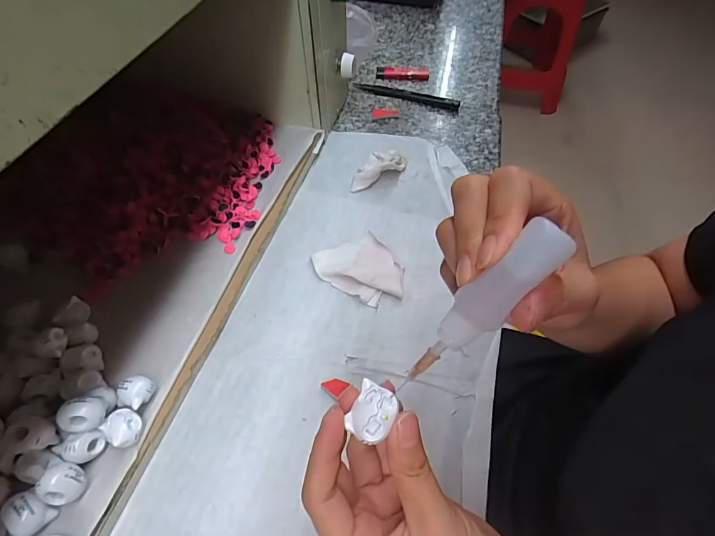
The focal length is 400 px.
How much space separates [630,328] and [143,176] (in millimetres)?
444

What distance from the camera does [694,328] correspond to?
0.782ft

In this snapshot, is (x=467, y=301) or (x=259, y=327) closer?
(x=467, y=301)

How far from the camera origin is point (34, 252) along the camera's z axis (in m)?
0.371

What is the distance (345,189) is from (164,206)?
0.184 m

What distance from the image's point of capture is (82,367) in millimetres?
302

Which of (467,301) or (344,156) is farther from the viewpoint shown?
(344,156)

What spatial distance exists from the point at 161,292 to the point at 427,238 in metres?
0.254

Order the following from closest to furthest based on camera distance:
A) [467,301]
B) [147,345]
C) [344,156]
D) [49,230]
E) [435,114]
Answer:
[467,301] < [147,345] < [49,230] < [344,156] < [435,114]

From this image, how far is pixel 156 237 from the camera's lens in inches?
15.01

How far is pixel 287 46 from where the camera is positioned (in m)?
0.460

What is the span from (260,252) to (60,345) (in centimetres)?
16.6

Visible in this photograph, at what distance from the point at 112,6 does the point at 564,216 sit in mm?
296

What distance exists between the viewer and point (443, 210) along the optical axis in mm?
446

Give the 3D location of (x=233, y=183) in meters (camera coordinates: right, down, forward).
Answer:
(-0.127, -0.086, 0.416)

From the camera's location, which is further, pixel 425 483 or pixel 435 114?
pixel 435 114

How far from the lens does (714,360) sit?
0.217m

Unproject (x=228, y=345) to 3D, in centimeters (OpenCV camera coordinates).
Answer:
(-10.7, 6.4, 33.6)

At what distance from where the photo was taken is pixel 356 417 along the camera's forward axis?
182mm

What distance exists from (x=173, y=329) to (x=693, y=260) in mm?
407

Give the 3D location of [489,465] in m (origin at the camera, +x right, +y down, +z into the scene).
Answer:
(0.093, 0.139, 0.282)

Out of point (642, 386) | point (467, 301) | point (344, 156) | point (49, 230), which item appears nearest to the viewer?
point (467, 301)

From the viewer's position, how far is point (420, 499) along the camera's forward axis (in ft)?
0.569
